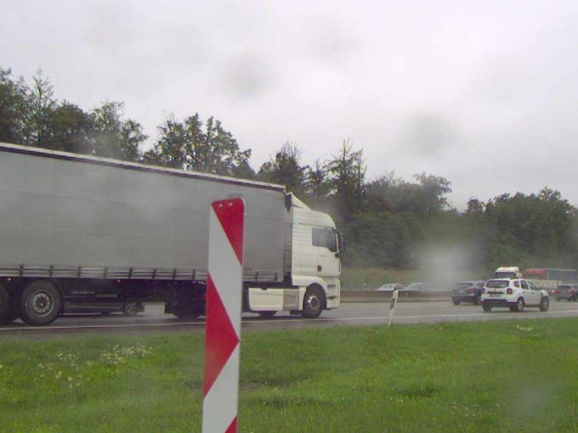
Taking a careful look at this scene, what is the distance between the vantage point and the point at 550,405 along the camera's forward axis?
6803 millimetres

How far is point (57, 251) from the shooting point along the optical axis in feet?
52.9

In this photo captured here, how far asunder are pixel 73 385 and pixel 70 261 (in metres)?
8.06

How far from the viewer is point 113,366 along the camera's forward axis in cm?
965

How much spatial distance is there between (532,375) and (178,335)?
6488 mm

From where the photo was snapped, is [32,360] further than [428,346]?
No

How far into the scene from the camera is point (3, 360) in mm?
9164

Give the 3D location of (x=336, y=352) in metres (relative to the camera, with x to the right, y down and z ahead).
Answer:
(0.89, 2.48, 12.78)

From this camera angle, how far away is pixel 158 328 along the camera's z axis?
12733 millimetres

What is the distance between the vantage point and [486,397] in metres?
7.01

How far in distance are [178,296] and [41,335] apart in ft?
23.8

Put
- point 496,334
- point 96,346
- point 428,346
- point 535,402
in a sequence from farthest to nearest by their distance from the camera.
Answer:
point 496,334, point 428,346, point 96,346, point 535,402

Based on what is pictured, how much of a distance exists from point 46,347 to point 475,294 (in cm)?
2540

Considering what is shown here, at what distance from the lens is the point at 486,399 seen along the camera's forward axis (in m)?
6.94

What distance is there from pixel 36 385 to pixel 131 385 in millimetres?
1273

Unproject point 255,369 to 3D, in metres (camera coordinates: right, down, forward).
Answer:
(-0.56, 2.42, 11.05)

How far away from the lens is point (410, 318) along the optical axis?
18.6m

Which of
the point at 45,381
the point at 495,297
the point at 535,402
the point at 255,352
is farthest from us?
the point at 495,297

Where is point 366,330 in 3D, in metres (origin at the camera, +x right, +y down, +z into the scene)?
(1.74, 2.49, 15.44)

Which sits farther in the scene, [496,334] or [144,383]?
[496,334]

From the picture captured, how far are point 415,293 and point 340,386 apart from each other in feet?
149

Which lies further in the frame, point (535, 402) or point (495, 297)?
point (495, 297)

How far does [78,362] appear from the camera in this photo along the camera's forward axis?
9.59m
